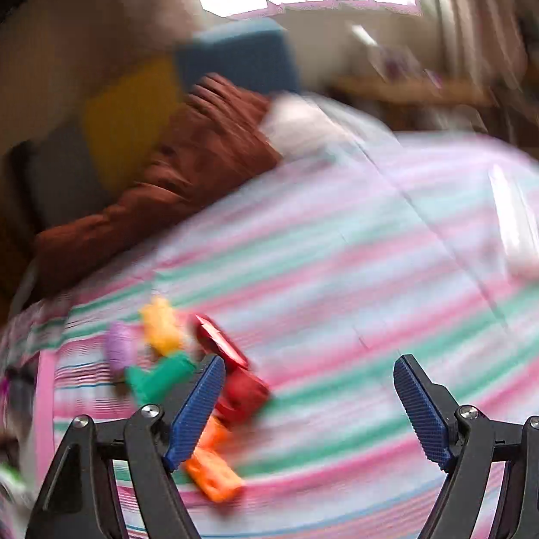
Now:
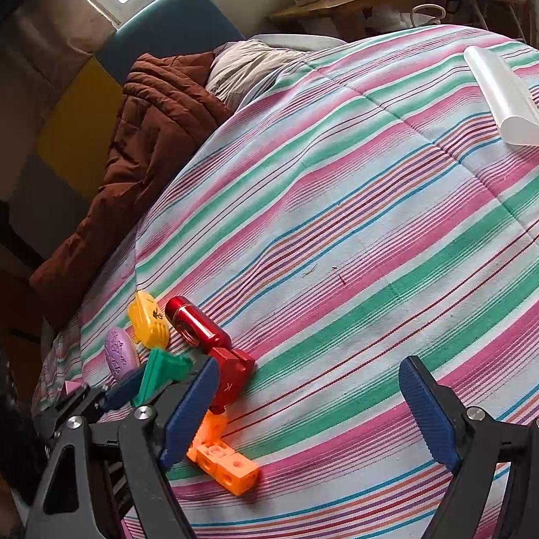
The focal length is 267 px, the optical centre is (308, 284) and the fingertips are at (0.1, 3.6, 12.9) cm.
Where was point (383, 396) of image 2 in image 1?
[381, 438]
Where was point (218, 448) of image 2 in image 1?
[210, 454]
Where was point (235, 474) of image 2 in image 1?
[222, 483]
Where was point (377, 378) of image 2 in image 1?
[378, 422]
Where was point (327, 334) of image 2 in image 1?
[341, 380]
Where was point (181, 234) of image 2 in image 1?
[213, 261]
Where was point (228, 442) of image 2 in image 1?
[224, 456]
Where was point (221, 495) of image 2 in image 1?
[199, 505]
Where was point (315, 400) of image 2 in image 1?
[321, 433]
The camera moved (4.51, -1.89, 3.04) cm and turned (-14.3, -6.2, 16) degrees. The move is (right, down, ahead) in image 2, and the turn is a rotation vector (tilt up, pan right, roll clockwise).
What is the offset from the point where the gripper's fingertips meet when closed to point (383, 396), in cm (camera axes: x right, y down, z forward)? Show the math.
Match in image 1: (381, 438)
Lens distortion: too large to triangulate
Depth ~ 13.4 cm
Right of the camera ~ 4.1 cm
Down from the camera ~ 6.2 cm
From the fingertips = (right, down, depth) - fingertips = (4.1, 6.2, 13.4) - (0.1, 3.6, 12.9) = (4.0, 2.6, 0.5) cm
Between the fingers? no
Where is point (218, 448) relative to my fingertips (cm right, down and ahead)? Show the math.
Match in image 1: (210, 454)
Lens distortion: too large to triangulate
Depth ~ 14.7 cm
Right of the camera ~ -6.0 cm
Down from the camera ~ 11.0 cm
From the fingertips = (right, down, depth) - fingertips = (-6.0, 11.0, 14.7) - (0.1, 3.6, 12.9) = (-6.1, 7.4, 1.8) cm
Between the fingers? no
